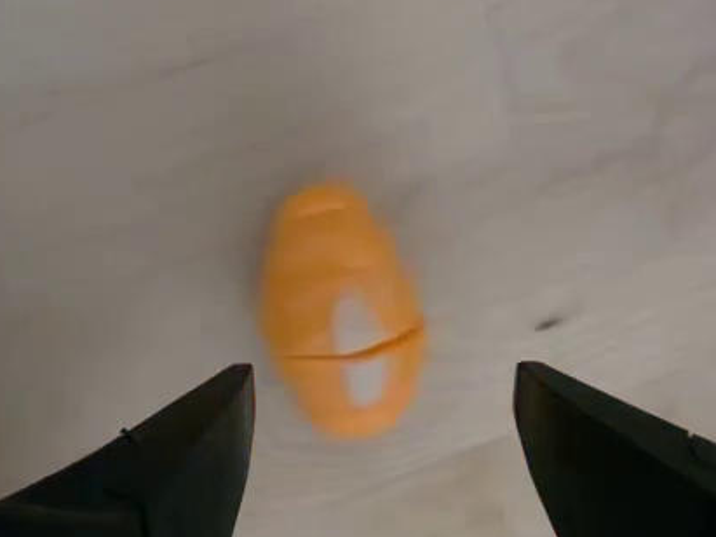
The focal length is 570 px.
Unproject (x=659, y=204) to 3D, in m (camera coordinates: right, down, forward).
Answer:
(0.094, -0.020, 0.182)

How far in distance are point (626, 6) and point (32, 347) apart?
19.0 centimetres

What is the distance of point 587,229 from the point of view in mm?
179

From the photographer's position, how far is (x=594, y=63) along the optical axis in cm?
16.6

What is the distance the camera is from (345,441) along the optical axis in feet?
0.583

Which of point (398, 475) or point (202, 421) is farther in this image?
point (398, 475)

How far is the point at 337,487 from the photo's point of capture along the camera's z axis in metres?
0.181

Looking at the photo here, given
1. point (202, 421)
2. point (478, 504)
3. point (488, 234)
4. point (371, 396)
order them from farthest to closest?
point (478, 504) > point (488, 234) > point (371, 396) > point (202, 421)

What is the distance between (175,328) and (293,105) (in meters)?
0.069

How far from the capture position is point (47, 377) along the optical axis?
15.1 cm

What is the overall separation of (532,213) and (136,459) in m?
0.139

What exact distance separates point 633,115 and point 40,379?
0.613 feet

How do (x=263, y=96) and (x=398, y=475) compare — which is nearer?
(x=263, y=96)

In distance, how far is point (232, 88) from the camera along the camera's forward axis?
0.472 ft

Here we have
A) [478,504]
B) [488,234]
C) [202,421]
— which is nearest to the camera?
[202,421]

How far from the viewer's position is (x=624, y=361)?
19.5 cm

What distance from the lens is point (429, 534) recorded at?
19.5cm

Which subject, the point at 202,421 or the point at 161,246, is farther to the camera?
the point at 161,246

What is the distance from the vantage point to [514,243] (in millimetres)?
174

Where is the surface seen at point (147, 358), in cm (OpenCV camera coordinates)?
(-6.0, 2.5, 15.6)

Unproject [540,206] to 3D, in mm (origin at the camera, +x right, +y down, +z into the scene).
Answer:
(55, -18, 173)

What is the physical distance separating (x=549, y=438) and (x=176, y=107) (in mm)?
115
